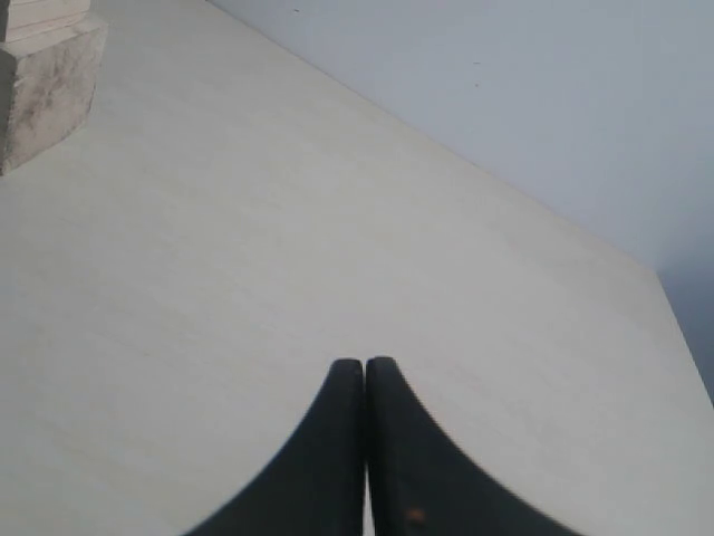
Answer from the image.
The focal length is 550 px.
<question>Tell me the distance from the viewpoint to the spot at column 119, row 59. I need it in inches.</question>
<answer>The camera is 17.6 in from the spot at column 119, row 59.</answer>
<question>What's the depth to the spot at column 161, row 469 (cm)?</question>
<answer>24.9 cm from the camera.</answer>
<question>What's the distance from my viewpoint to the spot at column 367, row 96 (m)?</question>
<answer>About 0.629 m from the camera.</answer>
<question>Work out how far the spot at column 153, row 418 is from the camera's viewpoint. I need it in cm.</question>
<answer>Somewhere near 26.3 cm.</answer>
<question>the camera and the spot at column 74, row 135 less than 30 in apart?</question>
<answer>Yes</answer>
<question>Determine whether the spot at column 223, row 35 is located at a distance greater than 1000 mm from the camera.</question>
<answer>No</answer>
